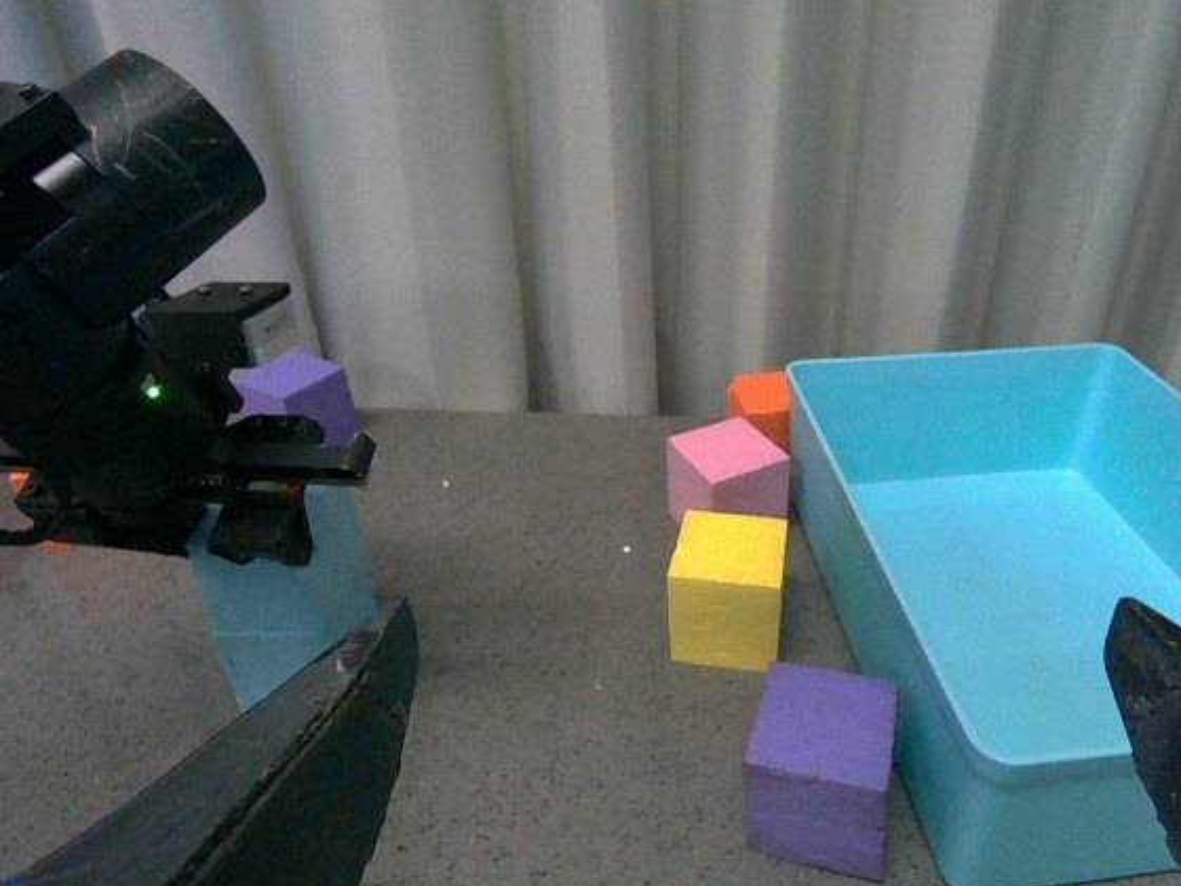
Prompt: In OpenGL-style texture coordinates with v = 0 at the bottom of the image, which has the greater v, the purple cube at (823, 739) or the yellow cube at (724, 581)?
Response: The yellow cube

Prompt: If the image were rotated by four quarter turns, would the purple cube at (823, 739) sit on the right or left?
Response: Right

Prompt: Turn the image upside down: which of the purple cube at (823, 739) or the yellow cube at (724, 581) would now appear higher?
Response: The purple cube

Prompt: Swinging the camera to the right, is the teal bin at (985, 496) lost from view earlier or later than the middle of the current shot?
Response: Later

